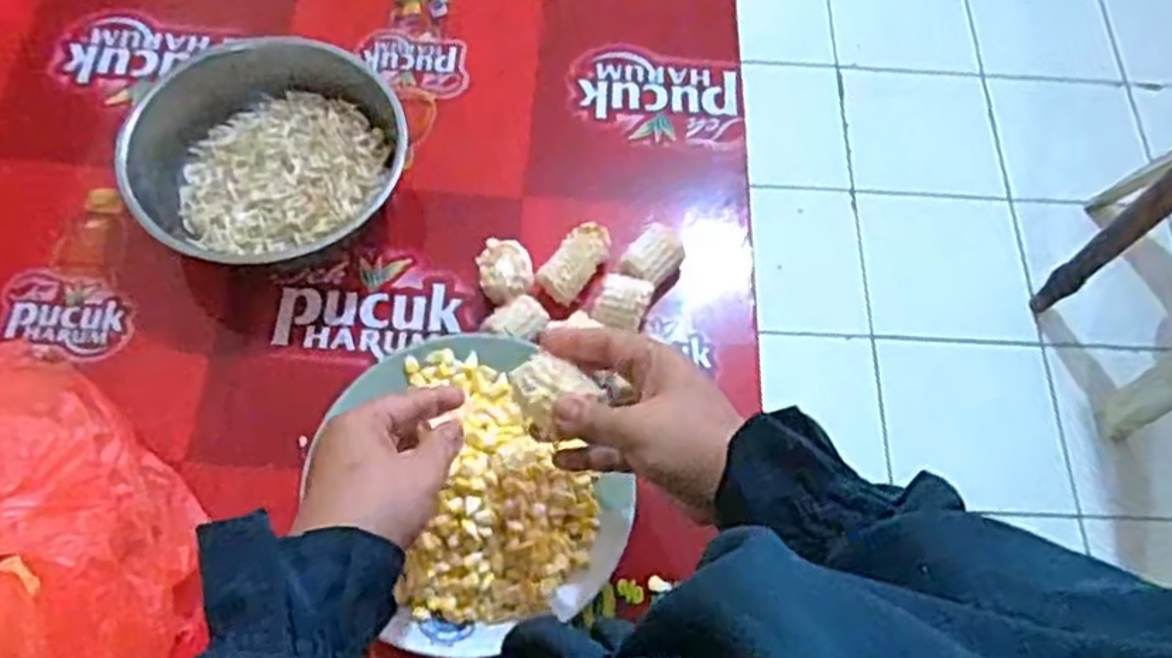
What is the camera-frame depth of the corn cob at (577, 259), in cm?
67.0
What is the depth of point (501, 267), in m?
0.635
